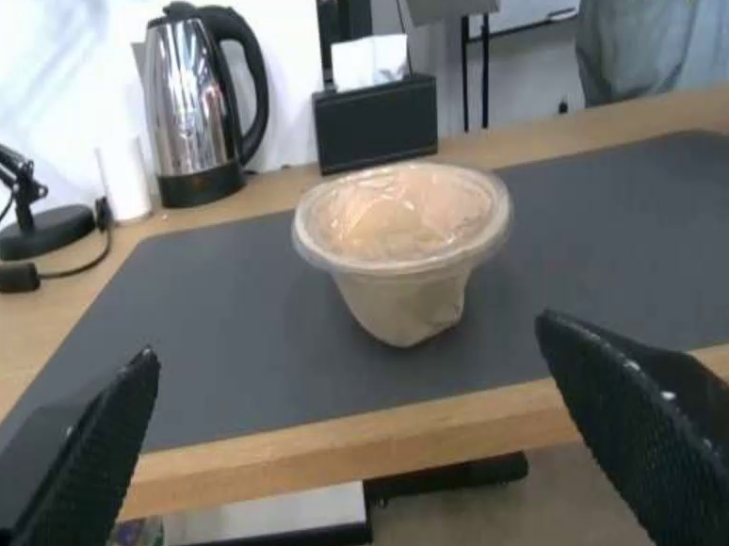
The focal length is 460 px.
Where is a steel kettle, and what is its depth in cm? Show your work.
Position in the image: (201, 147)
Edges: (145, 107), (268, 96)
Span in pixels = √((268 − 145)² + (107 − 96)²) = 123 px
Actual span ≈ 19.9 cm
Distance from the camera = focal length × actual span ÷ span in pixels = 460 × 19.9 ÷ 123 = 74.4 cm
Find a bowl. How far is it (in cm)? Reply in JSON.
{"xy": [401, 233], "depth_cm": 38.5}
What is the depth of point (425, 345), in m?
0.294
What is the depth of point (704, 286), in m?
0.293
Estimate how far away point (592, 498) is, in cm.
118.9
